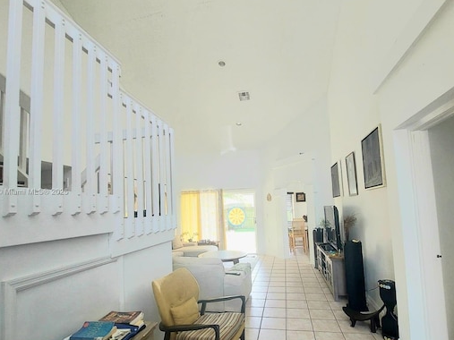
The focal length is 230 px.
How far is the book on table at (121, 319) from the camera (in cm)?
150.3
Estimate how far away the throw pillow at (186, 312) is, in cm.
197.6
